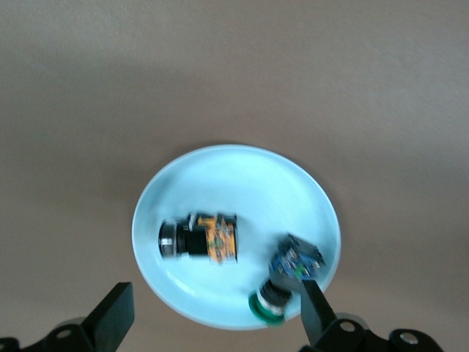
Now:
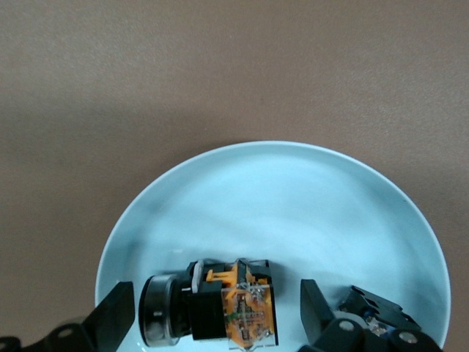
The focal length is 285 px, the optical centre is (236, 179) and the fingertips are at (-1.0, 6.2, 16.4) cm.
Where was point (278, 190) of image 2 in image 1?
[244, 173]
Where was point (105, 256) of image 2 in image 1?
[139, 205]
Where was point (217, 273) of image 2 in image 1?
[204, 220]
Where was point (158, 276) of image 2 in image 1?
[169, 220]
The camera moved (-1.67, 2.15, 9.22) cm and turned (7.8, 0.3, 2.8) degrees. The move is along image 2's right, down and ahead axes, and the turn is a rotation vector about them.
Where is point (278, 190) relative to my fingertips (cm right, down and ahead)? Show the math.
Same point in image 1: (244, 173)
Lens distortion: small
Without the rotation = (244, 173) rotated by (-7.8, -0.3, -2.8) degrees = (243, 212)
Shift in x = 243 - 278 = -35 px
Pixels from centre = 243 - 236 = 7 px
Depth = (focal length * move right - pixels from centre * move ahead) / shift = (285 * (-1.67) - 7 * 9.22) / (-35) = (-475.95 - 64.54) / (-35) = -540.49 / (-35) = 15.4 cm
Right of the camera = (x - centre x) * depth / focal length = (278 - 236) * 15.4 / 285 = 2.3 cm
Down from the camera = (y - centre y) * depth / focal length = (190 - 179) * 15.4 / 285 = 0.6 cm
From the fingertips = (right, down, depth) - fingertips = (2.3, 0.6, 15.4) - (-1.0, 6.2, 16.4) = (3.3, -5.6, -1.0) cm
Would closing now pinch that exact spot? no
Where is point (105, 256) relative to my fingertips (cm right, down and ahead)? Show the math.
Same point in image 1: (139, 205)
Lens distortion: small
Without the rotation = (139, 205) rotated by (-7.8, -0.3, -2.8) degrees = (137, 250)
Shift in x = 137 - 105 = 32 px
Pixels from centre = 137 - 236 = -99 px
Depth = (focal length * move right - pixels from centre * move ahead) / shift = (285 * (-1.67) - (-99) * 9.22) / 32 = (-475.95 - (-912.78)) / 32 = 436.83 / 32 = 13.7 cm
Right of the camera = (x - centre x) * depth / focal length = (105 - 236) * 13.7 / 285 = -6.3 cm
Down from the camera = (y - centre y) * depth / focal length = (256 - 179) * 13.7 / 285 = 3.7 cm
From the fingertips = (right, down, depth) - fingertips = (-6.3, 3.7, 13.7) - (-1.0, 6.2, 16.4) = (-5.3, -2.5, -2.7) cm
Would closing now pinch that exact spot? no
